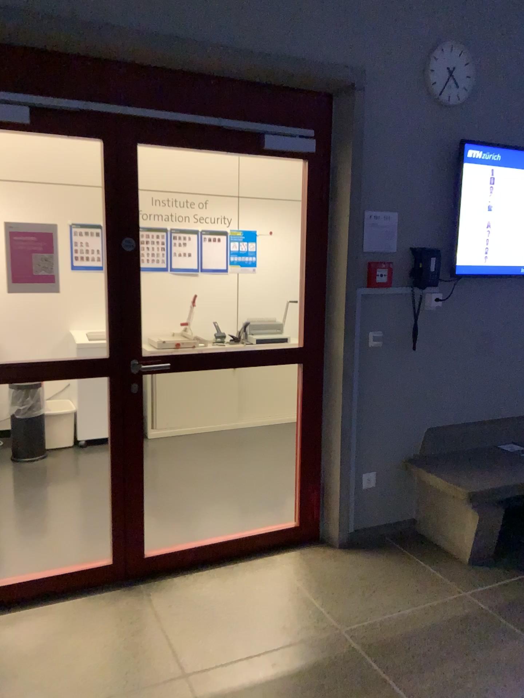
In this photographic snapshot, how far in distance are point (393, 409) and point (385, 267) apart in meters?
0.80

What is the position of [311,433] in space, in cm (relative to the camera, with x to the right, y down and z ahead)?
(27, 50, 315)

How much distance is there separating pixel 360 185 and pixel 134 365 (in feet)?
4.75

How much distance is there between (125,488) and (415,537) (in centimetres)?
164

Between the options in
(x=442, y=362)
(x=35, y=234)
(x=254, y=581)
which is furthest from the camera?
(x=442, y=362)

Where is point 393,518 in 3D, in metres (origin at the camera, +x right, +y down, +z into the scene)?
(0.77, 1.02, 3.36)

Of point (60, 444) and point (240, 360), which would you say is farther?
point (60, 444)

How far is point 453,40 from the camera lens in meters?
3.08

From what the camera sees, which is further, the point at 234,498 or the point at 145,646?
the point at 234,498

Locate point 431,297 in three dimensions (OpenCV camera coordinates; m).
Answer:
(0.95, -0.25, 3.24)

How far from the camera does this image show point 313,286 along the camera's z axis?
302 cm

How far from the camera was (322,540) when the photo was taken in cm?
322

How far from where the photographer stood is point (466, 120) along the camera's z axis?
320 cm

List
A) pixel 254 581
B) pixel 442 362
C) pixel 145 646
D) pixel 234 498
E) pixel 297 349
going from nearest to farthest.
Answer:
pixel 145 646 < pixel 254 581 < pixel 297 349 < pixel 442 362 < pixel 234 498

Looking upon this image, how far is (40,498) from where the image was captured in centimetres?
374

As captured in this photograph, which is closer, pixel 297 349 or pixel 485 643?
pixel 485 643

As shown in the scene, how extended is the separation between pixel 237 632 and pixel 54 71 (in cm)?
245

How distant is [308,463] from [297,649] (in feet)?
3.36

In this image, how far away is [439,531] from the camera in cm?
321

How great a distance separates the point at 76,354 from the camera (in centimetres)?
259

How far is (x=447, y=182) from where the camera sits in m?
3.20

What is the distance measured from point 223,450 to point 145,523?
1.47 metres

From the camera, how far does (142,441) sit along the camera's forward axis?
2.80 m
